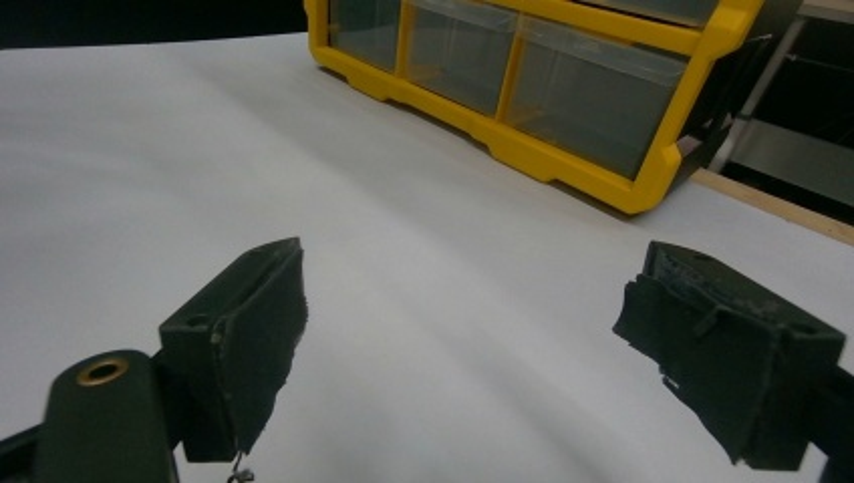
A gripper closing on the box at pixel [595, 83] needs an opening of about 0.108 m.
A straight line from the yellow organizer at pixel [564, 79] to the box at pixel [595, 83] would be 0.023 m long.
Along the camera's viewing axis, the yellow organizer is 0.305 m out.
